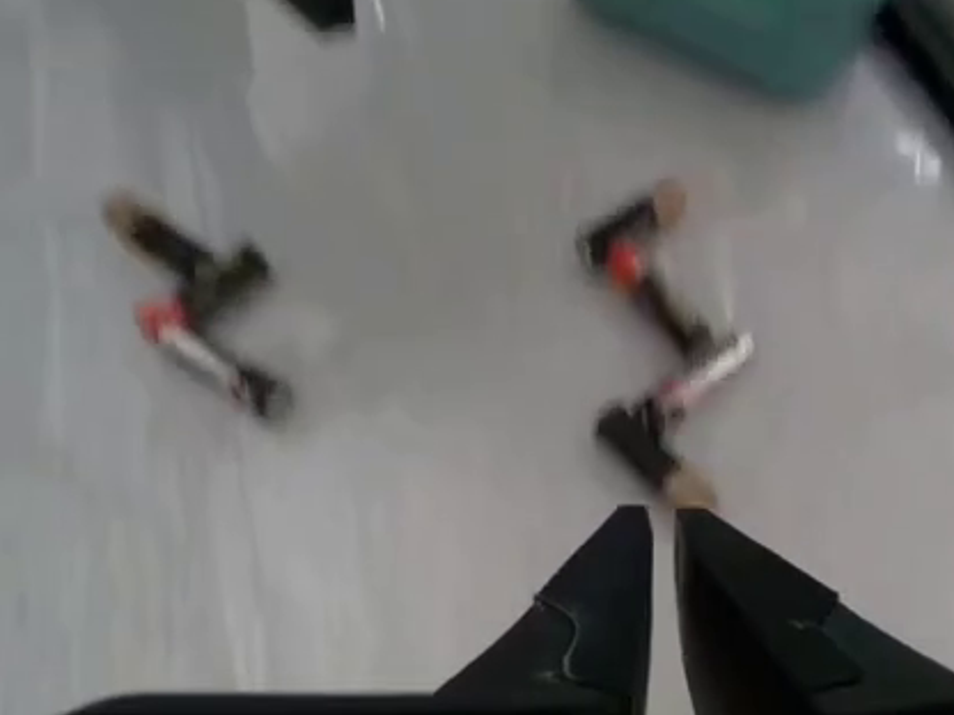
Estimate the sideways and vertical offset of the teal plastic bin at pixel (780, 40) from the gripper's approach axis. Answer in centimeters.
The gripper should go 7.0 cm right and 9.3 cm up.

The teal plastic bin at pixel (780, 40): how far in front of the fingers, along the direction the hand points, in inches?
Approximately 9.8 in.

